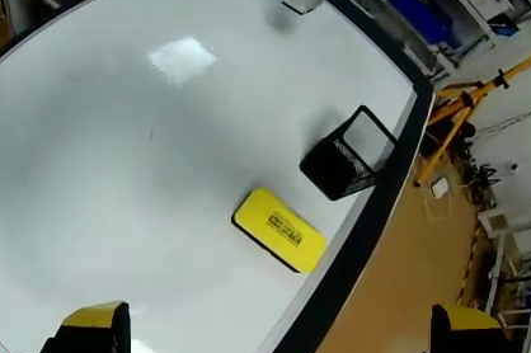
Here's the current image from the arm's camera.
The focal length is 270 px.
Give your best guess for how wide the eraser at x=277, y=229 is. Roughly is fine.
roughly 5cm

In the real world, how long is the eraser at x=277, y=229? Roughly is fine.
roughly 11cm

